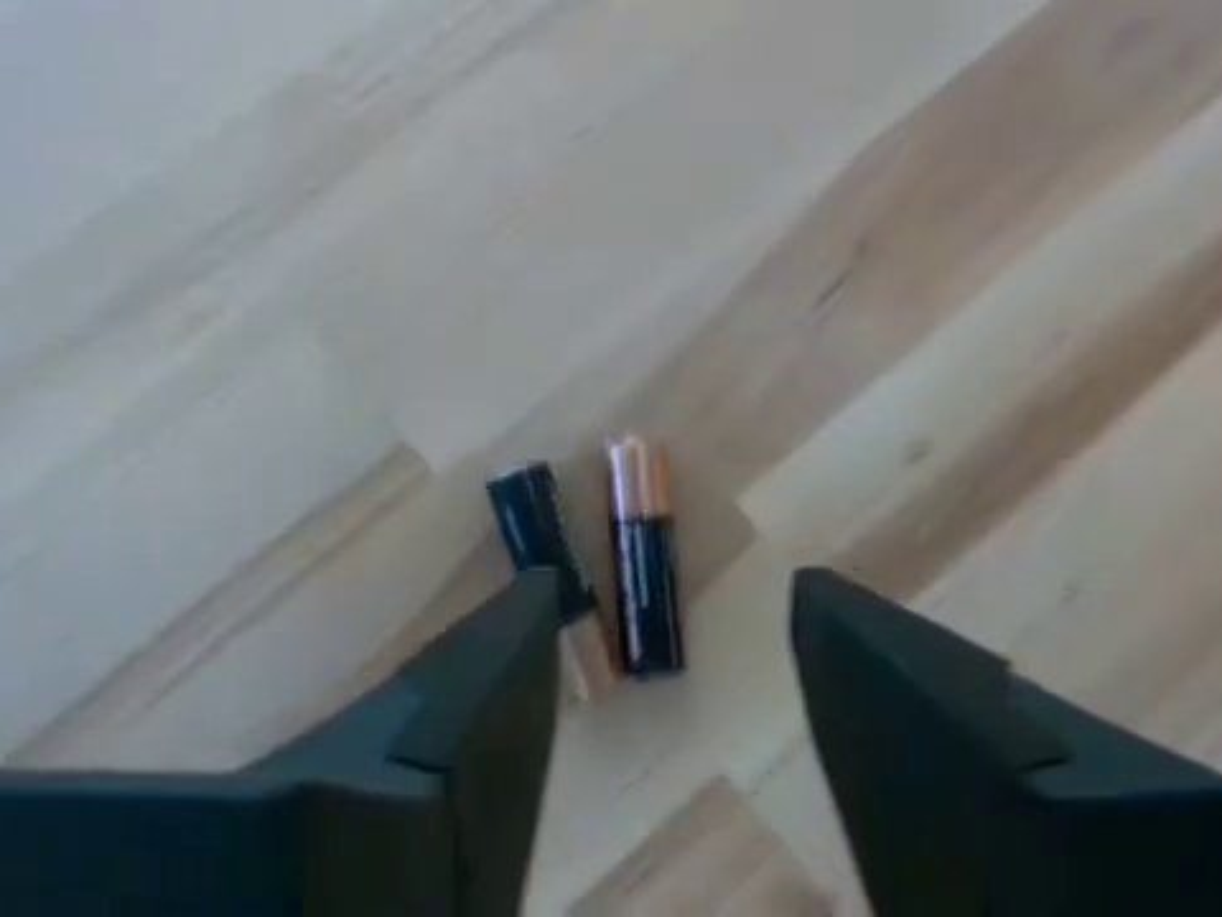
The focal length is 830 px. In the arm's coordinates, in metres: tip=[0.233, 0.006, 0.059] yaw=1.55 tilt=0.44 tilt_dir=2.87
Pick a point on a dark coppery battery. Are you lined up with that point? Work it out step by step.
Dark coppery battery: at (640, 469)
Spot straight below the gripper: (630, 581)
Gap right in the picture ≈ 0.003 m
Gap up in the picture ≈ 0.023 m
Picture right, in the arm's axes = (cos(yaw), sin(yaw)) = (cos(1.55), sin(1.55)) = (0.021, 1.000)
Picture up, in the arm's axes = (-sin(yaw), cos(yaw)) = (-1.000, 0.021)
Move = gap right × picture right + gap up × picture up = 0.003 × (0.021, 1.000) + 0.023 × (-1.000, 0.021) = (-0.023, 0.003) m
Goal = tip + move = (0.233, 0.006) + (-0.023, 0.003) = (0.210, 0.009) m
Length of the move = √((-0.023)² + 0.003²) = 0.023 m
Lined up (within 0.02 m)? 0.023 ≥ 0.02, so no
